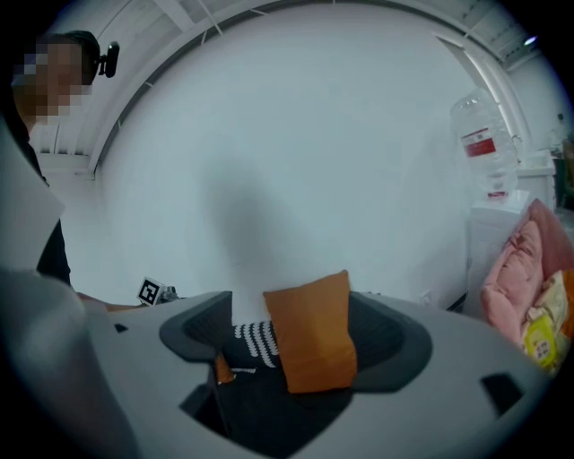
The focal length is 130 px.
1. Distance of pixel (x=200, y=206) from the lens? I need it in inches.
23.5
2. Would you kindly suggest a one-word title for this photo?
Gripper
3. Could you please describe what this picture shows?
A fisheye view shows a gripper with dark fingertips by an orange-brown piece of material, with a person at the left, a plain pale wall behind, and a large clear bottle and a pink puffy item at the right.
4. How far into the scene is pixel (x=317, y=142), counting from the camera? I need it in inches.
19.0
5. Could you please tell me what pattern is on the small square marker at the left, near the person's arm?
Black and white squares
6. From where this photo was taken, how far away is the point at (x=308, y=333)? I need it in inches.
17.2
